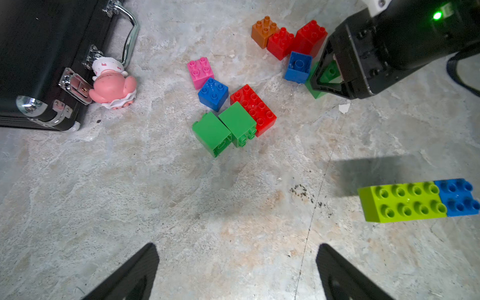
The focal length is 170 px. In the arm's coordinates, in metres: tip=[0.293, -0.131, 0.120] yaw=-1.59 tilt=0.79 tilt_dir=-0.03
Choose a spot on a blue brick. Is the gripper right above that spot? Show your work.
Blue brick: pixel (214, 92)
Going straight down, the gripper lands at: (235, 229)
Offset right in the image ≈ -0.031 m
Offset up in the image ≈ 0.167 m
Image right, in the arm's axes = (cos(yaw), sin(yaw)) = (cos(-1.59), sin(-1.59)) = (-0.019, -1.000)
Image up, in the arm's axes = (-sin(yaw), cos(yaw)) = (1.000, -0.019)
Move = offset right × image right + offset up × image up = -0.031 × (-0.019, -1.000) + 0.167 × (1.000, -0.019) = (0.168, 0.028) m
New position = tip + move = (0.293, -0.131) + (0.168, 0.028) = (0.461, -0.103) m
Length of the move = √(0.168² + 0.028²) = 0.170 m
Lined up (within 0.02 m)? 0.170 ≥ 0.02, so no
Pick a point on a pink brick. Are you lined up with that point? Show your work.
Pink brick: pixel (200, 71)
Going straight down, the gripper lands at: (235, 229)
Offset right in the image ≈ -0.051 m
Offset up in the image ≈ 0.200 m
Image right, in the arm's axes = (cos(yaw), sin(yaw)) = (cos(-1.59), sin(-1.59)) = (-0.019, -1.000)
Image up, in the arm's axes = (-sin(yaw), cos(yaw)) = (1.000, -0.019)
Move = offset right × image right + offset up × image up = -0.051 × (-0.019, -1.000) + 0.200 × (1.000, -0.019) = (0.201, 0.047) m
New position = tip + move = (0.293, -0.131) + (0.201, 0.047) = (0.494, -0.084) m
Length of the move = √(0.201² + 0.047²) = 0.206 m
Lined up (within 0.02 m)? 0.206 ≥ 0.02, so no
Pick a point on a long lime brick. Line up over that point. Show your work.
Long lime brick: pixel (405, 201)
Going straight down, the gripper lands at: (235, 229)
Offset right in the image ≈ 0.160 m
Offset up in the image ≈ 0.026 m
Image right, in the arm's axes = (cos(yaw), sin(yaw)) = (cos(-1.59), sin(-1.59)) = (-0.019, -1.000)
Image up, in the arm's axes = (-sin(yaw), cos(yaw)) = (1.000, -0.019)
Move = offset right × image right + offset up × image up = 0.160 × (-0.019, -1.000) + 0.026 × (1.000, -0.019) = (0.023, -0.160) m
New position = tip + move = (0.293, -0.131) + (0.023, -0.160) = (0.316, -0.291) m
Length of the move = √(0.023² + (-0.160)²) = 0.162 m
Lined up before moving (within 0.02 m)? 0.162 ≥ 0.02, so no
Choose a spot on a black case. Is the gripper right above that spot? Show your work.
Black case: pixel (49, 30)
Going straight down, the gripper lands at: (235, 229)
Offset right in the image ≈ -0.230 m
Offset up in the image ≈ 0.218 m
Image right, in the arm's axes = (cos(yaw), sin(yaw)) = (cos(-1.59), sin(-1.59)) = (-0.019, -1.000)
Image up, in the arm's axes = (-sin(yaw), cos(yaw)) = (1.000, -0.019)
Move = offset right × image right + offset up × image up = -0.230 × (-0.019, -1.000) + 0.218 × (1.000, -0.019) = (0.222, 0.226) m
New position = tip + move = (0.293, -0.131) + (0.222, 0.226) = (0.515, 0.095) m
Length of the move = √(0.222² + 0.226²) = 0.317 m
Lined up (within 0.02 m)? 0.317 ≥ 0.02, so no
